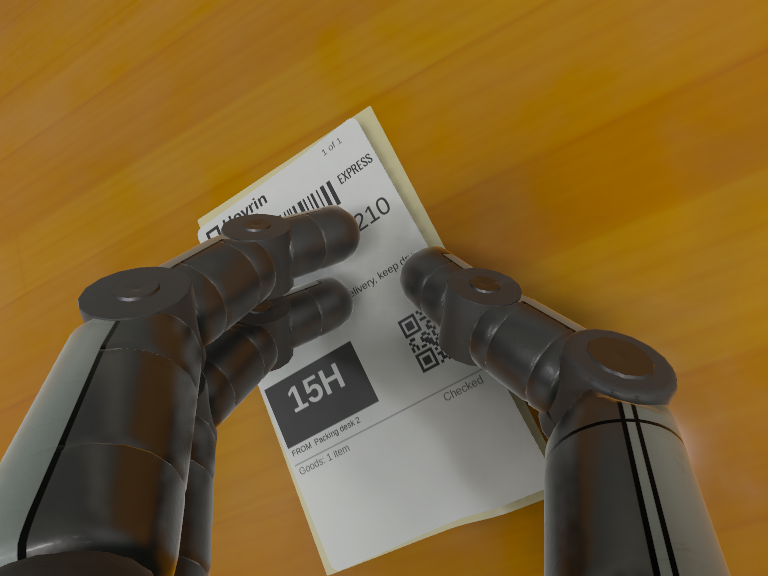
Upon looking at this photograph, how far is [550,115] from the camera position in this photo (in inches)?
5.18

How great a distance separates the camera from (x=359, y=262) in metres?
0.145

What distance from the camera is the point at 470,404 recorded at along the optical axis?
0.410 feet

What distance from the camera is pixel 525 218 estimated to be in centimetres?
13.0

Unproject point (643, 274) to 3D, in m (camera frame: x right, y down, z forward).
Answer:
(0.072, -0.004, 0.119)

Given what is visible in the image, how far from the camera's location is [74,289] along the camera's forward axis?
0.186m

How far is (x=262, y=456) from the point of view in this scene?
149 mm

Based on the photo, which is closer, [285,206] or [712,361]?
[712,361]

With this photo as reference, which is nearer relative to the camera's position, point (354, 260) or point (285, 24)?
point (354, 260)

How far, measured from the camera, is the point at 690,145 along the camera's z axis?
0.119 meters

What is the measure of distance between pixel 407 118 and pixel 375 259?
5.0 centimetres

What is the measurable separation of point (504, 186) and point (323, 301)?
0.066 m

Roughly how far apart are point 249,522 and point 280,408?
1.59 inches

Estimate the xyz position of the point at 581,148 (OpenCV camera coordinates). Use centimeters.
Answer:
(5.9, -4.1, 12.8)

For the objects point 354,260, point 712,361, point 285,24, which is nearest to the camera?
point 712,361

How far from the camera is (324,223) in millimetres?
110

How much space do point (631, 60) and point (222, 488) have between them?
0.191m

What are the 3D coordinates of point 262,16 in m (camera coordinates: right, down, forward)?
(-0.048, -0.108, 0.171)

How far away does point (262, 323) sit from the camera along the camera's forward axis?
10.8 centimetres

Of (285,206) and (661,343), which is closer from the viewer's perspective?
(661,343)

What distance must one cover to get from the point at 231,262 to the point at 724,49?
0.143 m

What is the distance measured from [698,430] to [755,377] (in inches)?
0.75

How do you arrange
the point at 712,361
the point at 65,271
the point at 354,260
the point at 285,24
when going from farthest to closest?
the point at 65,271 > the point at 285,24 > the point at 354,260 > the point at 712,361
